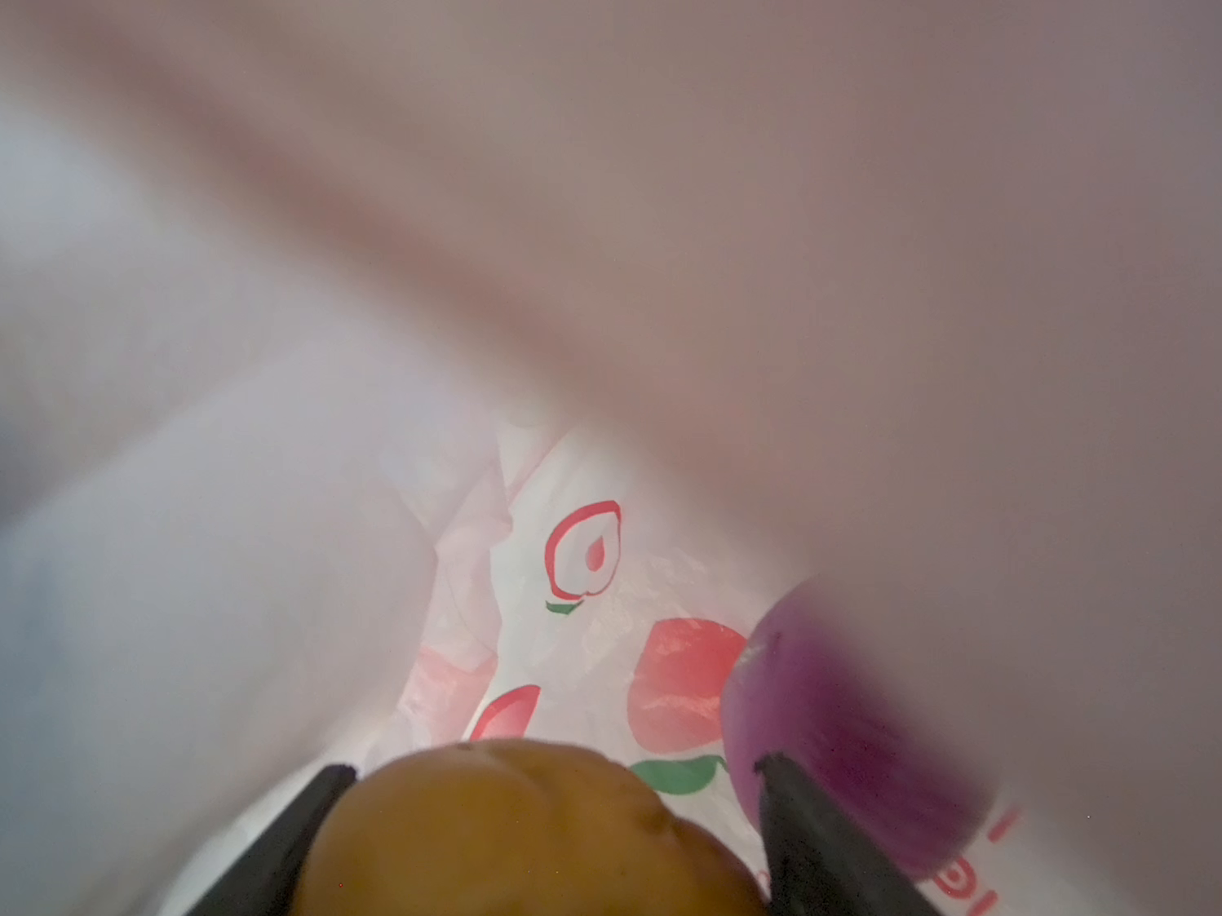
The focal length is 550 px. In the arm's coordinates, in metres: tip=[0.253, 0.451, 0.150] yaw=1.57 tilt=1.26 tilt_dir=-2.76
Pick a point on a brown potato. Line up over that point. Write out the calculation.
Brown potato: pixel (523, 855)
Where the gripper would land: (545, 786)
Gap right in the image ≈ 0.014 m (measured parallel to the ground, though from here the point appears left of the landing spot)
Gap up in the image ≈ -0.011 m
Image right, in the arm's axes = (cos(yaw), sin(yaw)) = (cos(1.57), sin(1.57)) = (0.001, 1.000)
Image up, in the arm's axes = (-sin(yaw), cos(yaw)) = (-1.000, 0.001)
Move = gap right * image right + gap up * image up = 0.014 * (0.001, 1.000) + (-0.011) * (-1.000, 0.001) = (0.011, 0.014) m
Goal = tip + move = (0.253, 0.451) + (0.011, 0.014) = (0.264, 0.465) m
Length of the move = sqrt(0.011^2 + 0.014^2) = 0.018 m
Lined up before moving (within 0.02 m)? 0.018 < 0.02, so yes
